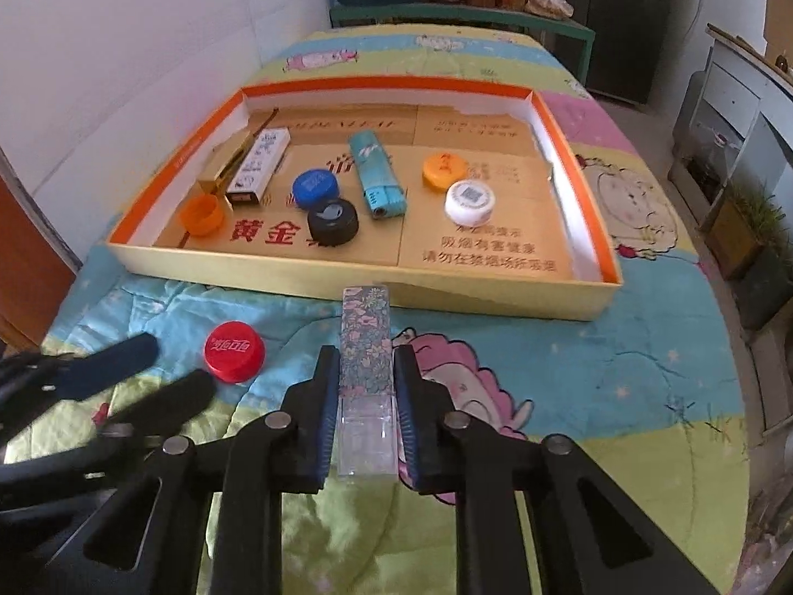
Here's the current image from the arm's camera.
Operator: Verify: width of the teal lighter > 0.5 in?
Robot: yes
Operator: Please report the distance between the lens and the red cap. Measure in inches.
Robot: The depth is 5.9 in.
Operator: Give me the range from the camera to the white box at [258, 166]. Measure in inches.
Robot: That's 9.2 in.
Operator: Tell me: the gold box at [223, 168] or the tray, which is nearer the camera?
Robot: It looks like the tray is nearer.
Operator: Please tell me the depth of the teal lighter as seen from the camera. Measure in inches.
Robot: 8.2 in from the camera.
